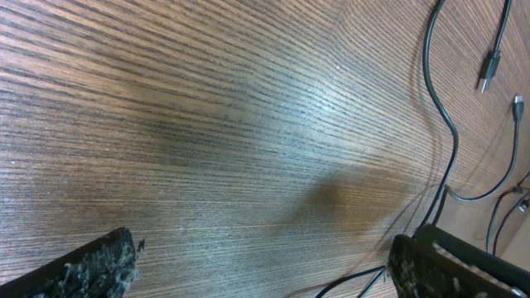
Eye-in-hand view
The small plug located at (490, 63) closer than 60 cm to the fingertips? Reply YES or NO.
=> YES
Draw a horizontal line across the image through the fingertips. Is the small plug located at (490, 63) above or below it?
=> above
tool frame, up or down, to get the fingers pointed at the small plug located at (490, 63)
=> up
